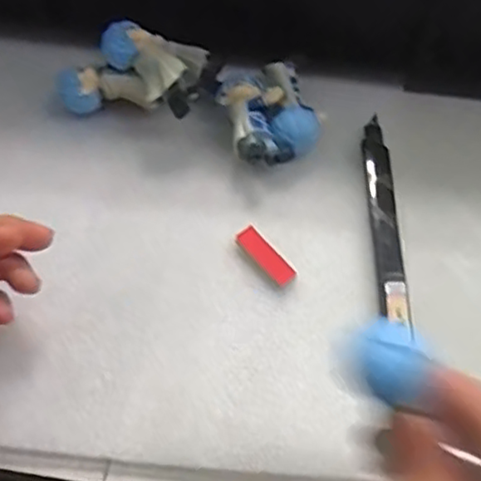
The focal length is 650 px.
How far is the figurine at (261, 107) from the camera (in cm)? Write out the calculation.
Edges: (251, 72), (287, 162)
Real size ≈ 5.7 cm
Size in pixels = sqrt((287 - 251)^2 + (162 - 72)^2) = 97 px
Distance = focal length * real size / size in pixels = 650 * 5.7 / 97 = 38.2 cm
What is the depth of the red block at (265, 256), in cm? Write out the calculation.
Edges: (240, 231), (290, 282)
Real size ≈ 3.8 cm
Size in pixels = sqrt((290 - 240)^2 + (282 - 231)^2) = 71 px
Distance = focal length * real size / size in pixels = 650 * 3.8 / 71 = 34.8 cm
